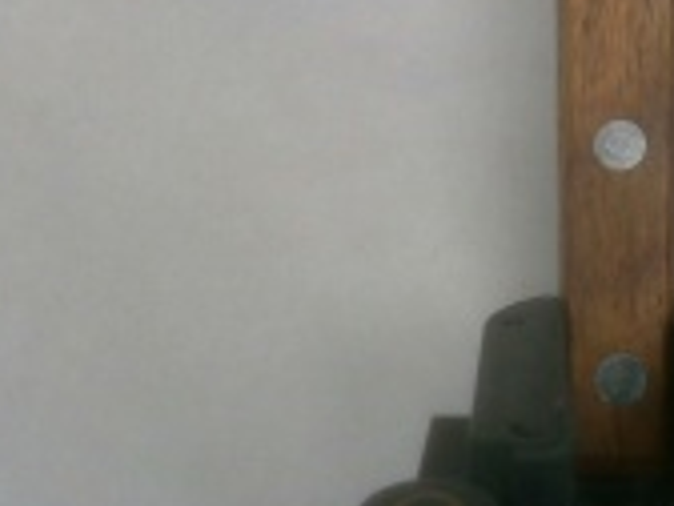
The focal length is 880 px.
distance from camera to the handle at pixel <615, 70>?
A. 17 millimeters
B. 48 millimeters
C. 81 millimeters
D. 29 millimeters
C. 81 millimeters
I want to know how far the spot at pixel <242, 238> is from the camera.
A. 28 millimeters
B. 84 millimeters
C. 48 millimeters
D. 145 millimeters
D. 145 millimeters
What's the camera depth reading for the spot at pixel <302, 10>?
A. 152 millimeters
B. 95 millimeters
A. 152 millimeters
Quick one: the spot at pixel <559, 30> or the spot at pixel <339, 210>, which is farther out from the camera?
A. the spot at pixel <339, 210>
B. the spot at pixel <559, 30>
A. the spot at pixel <339, 210>
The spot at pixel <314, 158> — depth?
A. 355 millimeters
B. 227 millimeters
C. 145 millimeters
C. 145 millimeters
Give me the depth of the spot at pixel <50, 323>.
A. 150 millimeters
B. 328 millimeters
A. 150 millimeters
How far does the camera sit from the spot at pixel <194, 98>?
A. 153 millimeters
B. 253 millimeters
A. 153 millimeters
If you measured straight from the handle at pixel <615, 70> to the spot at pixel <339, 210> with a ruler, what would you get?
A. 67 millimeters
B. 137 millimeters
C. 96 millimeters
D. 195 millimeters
A. 67 millimeters
